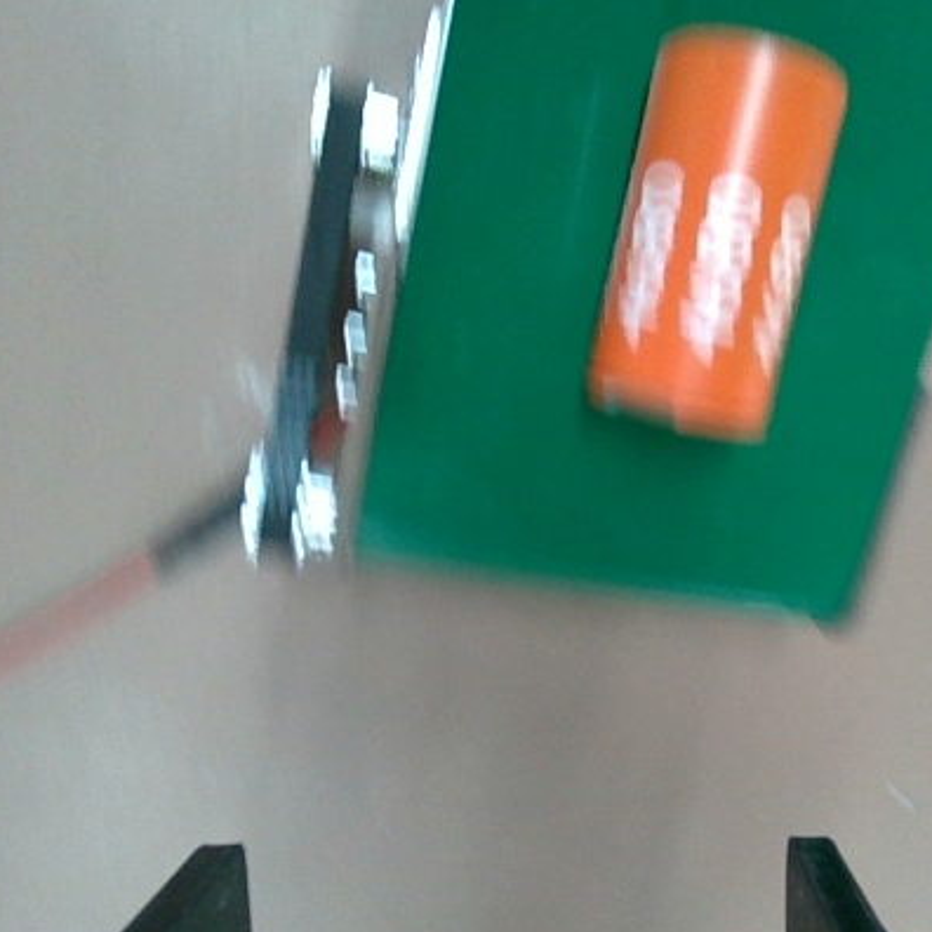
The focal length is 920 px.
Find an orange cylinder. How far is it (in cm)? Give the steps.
Position in the image: (744, 116)
Opposite edges: (626, 208), (809, 253)
Size in pixels = √((809 - 626)² + (253 - 208)²) = 188 px
Actual size ≈ 4.5 cm
Depth = focal length · actual size / size in pixels = 920 · 4.5 / 188 = 22.0 cm
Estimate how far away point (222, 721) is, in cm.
31.6
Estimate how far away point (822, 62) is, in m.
0.227
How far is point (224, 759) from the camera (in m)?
0.320
